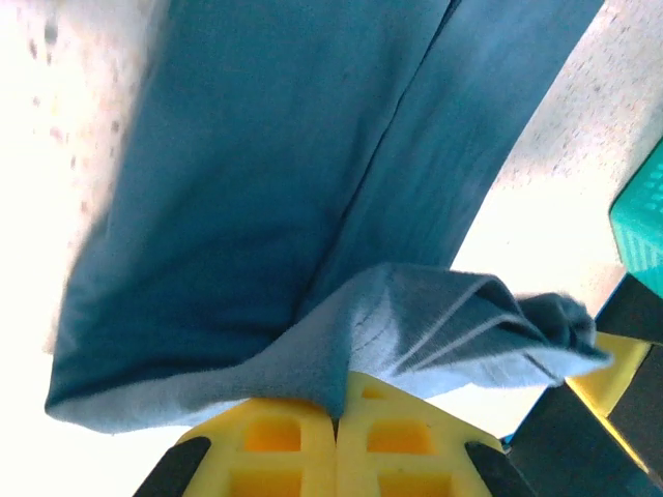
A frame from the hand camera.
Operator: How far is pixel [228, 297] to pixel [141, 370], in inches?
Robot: As the crow flies, pixel [228, 297] to pixel [141, 370] is 1.9 inches.
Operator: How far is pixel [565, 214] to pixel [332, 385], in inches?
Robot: As the crow flies, pixel [565, 214] to pixel [332, 385] is 14.3 inches.
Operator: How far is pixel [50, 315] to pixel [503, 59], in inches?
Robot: As the crow flies, pixel [50, 315] to pixel [503, 59] is 9.9 inches.
